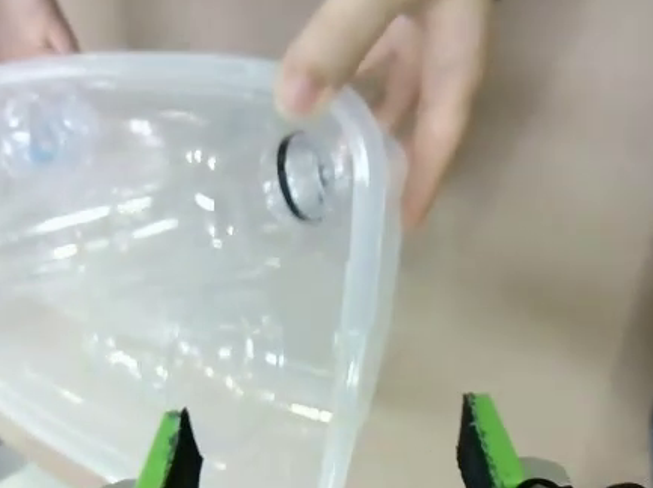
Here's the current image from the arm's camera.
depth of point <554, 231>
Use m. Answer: around 0.329 meters
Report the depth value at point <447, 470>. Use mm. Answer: around 375 millimeters
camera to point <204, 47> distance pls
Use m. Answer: around 0.420 meters
